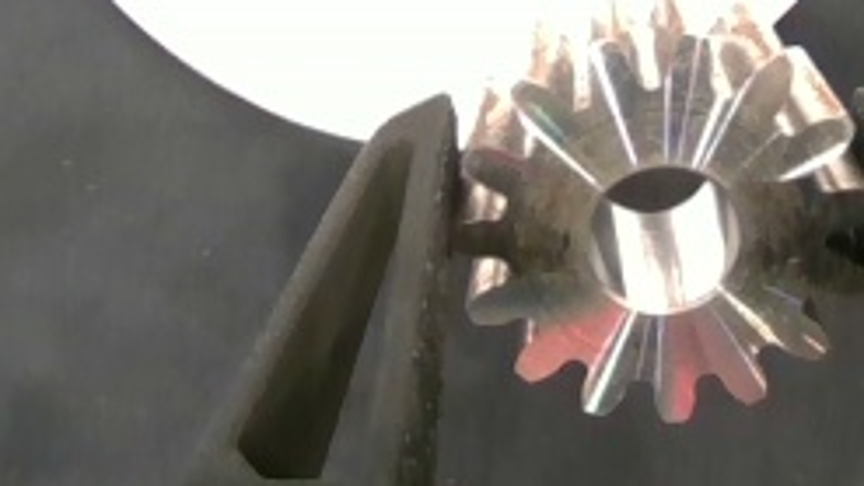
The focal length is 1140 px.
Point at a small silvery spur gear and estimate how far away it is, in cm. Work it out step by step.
Position in the image: (662, 256)
Edge pixels: (591, 411), (722, 20)
Size in the image = √((722 - 591)² + (411 - 20)²) = 412 px
Physical size ≈ 4.3 cm
Distance = focal length · physical size / size in the image = 1140 · 4.3 / 412 = 11.9 cm
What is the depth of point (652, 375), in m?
0.119
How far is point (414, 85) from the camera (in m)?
0.176
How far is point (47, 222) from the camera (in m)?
0.193
